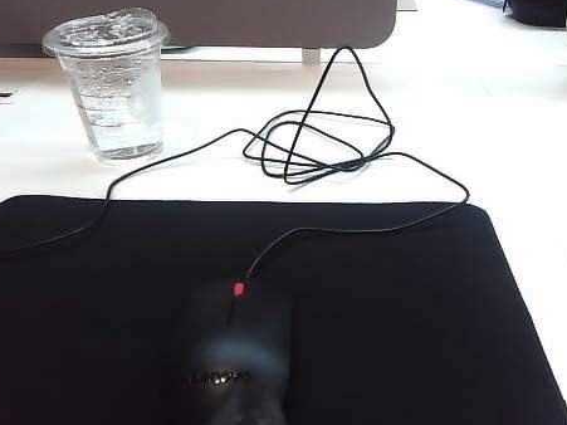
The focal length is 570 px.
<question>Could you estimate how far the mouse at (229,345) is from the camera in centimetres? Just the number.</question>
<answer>26.4</answer>
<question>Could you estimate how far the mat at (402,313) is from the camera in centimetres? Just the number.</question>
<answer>32.2</answer>
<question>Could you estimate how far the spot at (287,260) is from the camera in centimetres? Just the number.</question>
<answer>36.6</answer>
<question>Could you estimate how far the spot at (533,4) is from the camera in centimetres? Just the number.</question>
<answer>81.3</answer>
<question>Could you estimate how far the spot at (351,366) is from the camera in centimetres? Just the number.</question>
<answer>29.2</answer>
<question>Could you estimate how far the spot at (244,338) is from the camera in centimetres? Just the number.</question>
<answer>26.8</answer>
